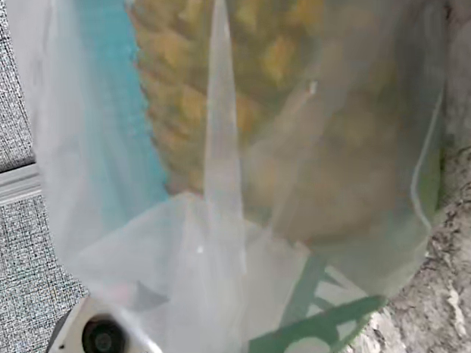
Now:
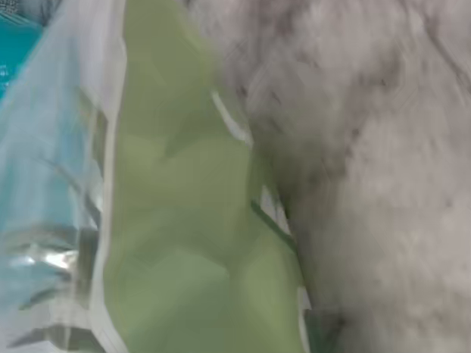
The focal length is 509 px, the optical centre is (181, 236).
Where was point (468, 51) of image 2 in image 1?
out of view
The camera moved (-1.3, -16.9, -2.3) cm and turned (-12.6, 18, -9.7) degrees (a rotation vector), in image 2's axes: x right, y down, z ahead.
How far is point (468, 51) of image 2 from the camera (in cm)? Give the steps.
Same point in image 1: out of view, so can't triangulate
Estimated depth ≈ 12.0 cm
